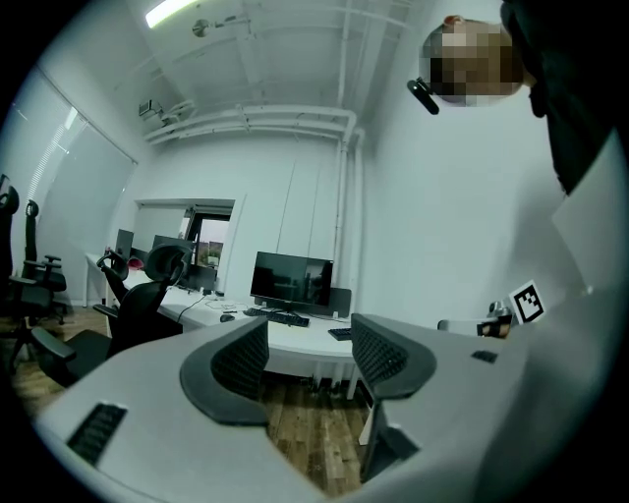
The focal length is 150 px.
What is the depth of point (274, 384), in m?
1.06
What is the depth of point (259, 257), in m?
1.15
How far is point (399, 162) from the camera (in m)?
1.12
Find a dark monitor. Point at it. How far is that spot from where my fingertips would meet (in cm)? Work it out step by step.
Where the fingertips would meet: pixel (324, 317), depth ≈ 11.0 cm
Dark monitor: pixel (300, 280), depth ≈ 111.0 cm
Forward = object depth − fingertip depth = 111.0 − 11.0 = 100.0 cm
Right of the fingertips ≈ -11.8 cm
Down from the fingertips ≈ 18.6 cm
Distance = √(forward² + right² + down²) = √(100.0² + (-11.8)² + 18.6²) = 102.4 cm
